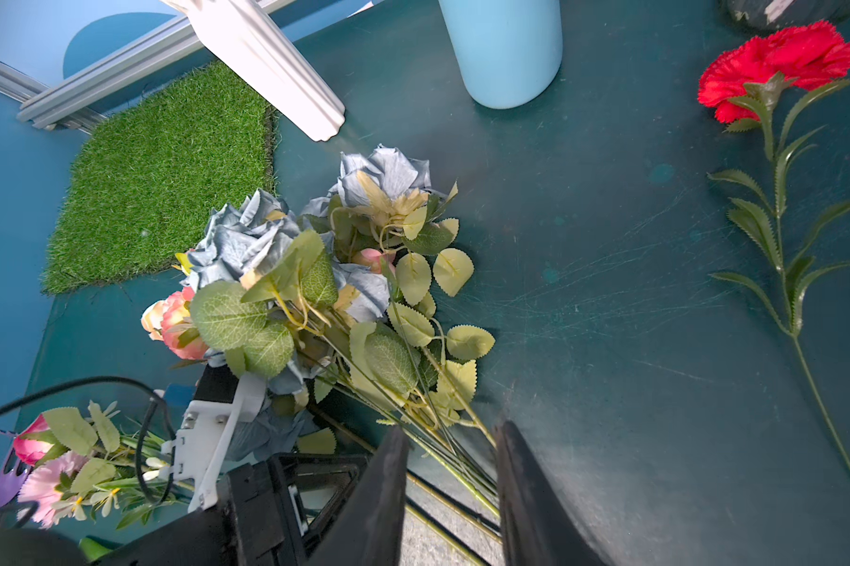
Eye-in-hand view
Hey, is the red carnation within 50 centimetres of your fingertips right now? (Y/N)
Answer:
Y
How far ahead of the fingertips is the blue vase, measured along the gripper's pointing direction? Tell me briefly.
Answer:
Roughly 23.5 centimetres ahead of the tips.
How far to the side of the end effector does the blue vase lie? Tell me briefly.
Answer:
Looks like 4.6 centimetres to the right.
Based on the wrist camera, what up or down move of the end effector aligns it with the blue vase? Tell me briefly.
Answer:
Target offset 12.9 centimetres up.
